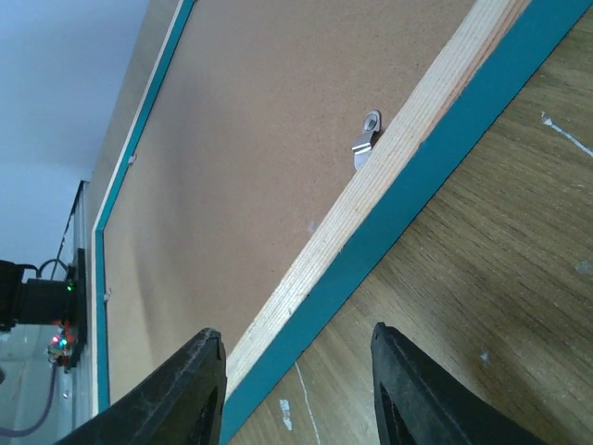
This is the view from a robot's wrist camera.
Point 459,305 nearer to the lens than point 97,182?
yes
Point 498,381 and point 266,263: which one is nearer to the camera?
Point 498,381 is nearer.
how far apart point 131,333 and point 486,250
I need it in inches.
Estimated: 11.6 inches.
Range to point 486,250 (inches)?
About 3.9 inches.
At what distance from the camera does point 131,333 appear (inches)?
Point 131,333 sits about 12.0 inches away.
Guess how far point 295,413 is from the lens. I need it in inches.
Roughly 5.6 inches from the viewpoint.
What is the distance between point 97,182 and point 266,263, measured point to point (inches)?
Just about 21.7 inches.
